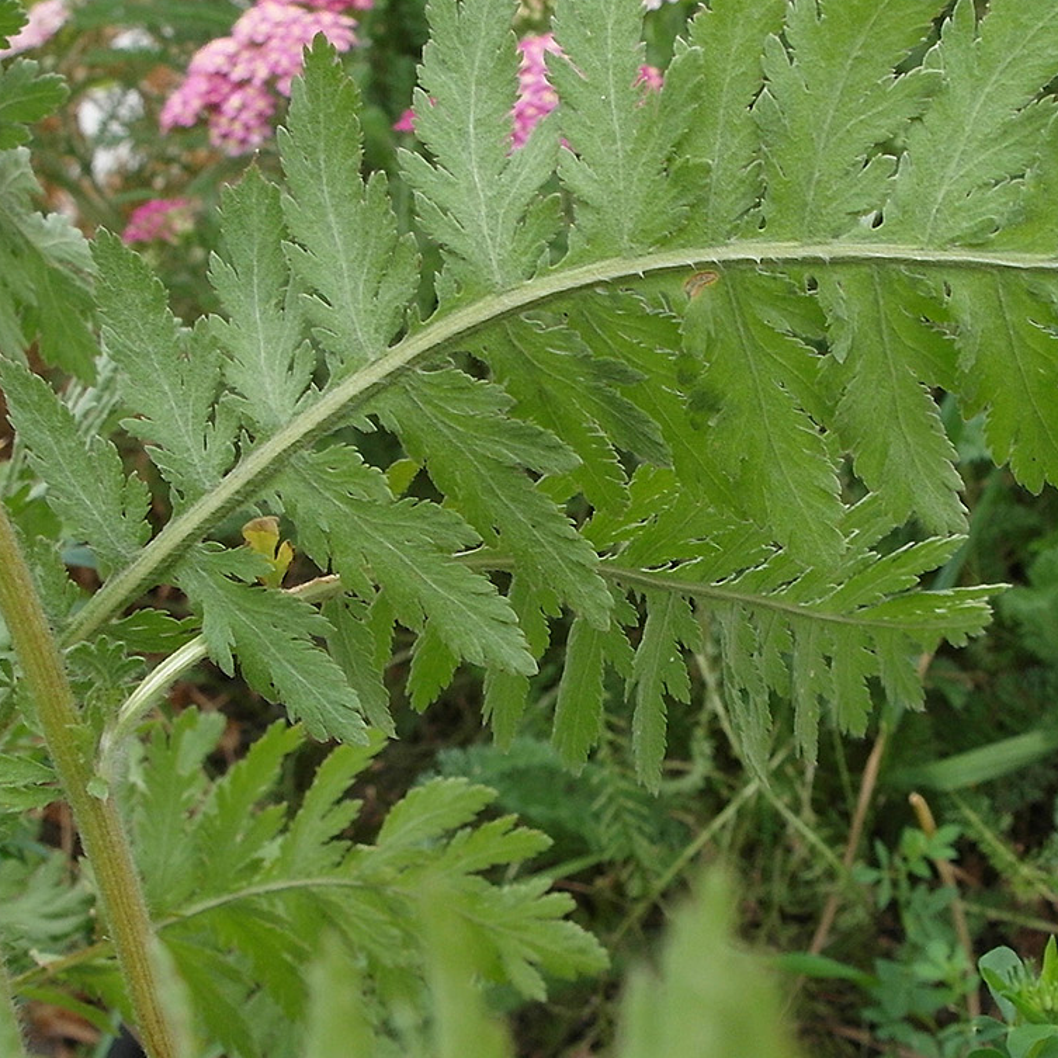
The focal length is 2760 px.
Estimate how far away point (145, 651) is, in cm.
31.5
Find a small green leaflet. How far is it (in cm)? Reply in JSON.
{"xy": [271, 639], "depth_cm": 31.2}
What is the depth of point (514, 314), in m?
0.313
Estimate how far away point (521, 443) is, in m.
0.308
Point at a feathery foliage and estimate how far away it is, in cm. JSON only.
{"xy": [784, 335], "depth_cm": 31.0}
